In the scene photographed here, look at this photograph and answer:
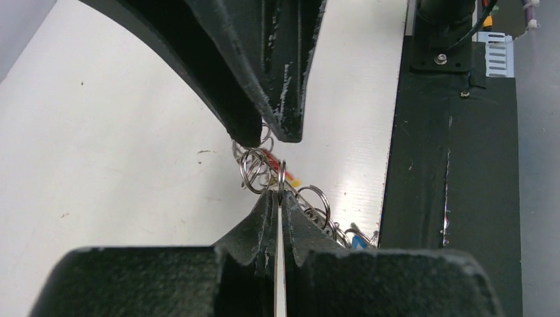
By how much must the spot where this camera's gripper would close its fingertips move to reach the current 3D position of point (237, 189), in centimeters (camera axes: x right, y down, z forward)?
(-5.6, 1.7, 20.5)

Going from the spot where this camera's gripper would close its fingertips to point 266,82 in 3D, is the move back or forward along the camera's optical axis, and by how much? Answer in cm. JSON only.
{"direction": "back", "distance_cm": 4.3}

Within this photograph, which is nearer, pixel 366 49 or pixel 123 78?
pixel 366 49

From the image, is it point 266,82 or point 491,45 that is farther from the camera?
point 491,45

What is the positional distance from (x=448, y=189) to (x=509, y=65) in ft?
0.597

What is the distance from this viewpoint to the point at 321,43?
1.350 ft

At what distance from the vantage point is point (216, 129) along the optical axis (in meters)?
0.392

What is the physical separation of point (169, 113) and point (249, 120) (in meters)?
0.315

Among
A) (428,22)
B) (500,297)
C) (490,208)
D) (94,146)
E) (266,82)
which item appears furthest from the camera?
(94,146)

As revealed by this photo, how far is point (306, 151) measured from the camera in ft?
1.164

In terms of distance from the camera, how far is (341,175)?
0.335 m

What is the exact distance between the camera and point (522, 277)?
0.264 metres

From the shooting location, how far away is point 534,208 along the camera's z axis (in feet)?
0.928

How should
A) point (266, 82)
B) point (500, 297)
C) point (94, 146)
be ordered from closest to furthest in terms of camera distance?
point (266, 82) < point (500, 297) < point (94, 146)

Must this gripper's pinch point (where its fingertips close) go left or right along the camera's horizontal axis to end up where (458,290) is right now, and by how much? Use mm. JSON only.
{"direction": "right", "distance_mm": 20}

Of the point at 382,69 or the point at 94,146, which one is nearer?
the point at 382,69

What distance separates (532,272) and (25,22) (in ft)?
2.802

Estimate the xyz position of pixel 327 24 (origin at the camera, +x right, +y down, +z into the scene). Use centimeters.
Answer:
(6.4, -20.3, 42.3)

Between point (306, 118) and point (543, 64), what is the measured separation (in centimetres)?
28.9

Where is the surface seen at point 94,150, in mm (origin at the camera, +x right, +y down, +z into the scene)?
(-278, -15, 418)

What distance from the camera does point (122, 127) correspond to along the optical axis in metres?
0.424

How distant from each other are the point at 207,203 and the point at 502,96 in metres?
0.374

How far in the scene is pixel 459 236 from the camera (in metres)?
0.287

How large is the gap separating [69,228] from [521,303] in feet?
1.711

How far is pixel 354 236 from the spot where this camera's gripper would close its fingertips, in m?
0.185

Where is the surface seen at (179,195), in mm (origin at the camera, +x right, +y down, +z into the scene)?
(-133, 44, 367)

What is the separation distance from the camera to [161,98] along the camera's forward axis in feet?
1.415
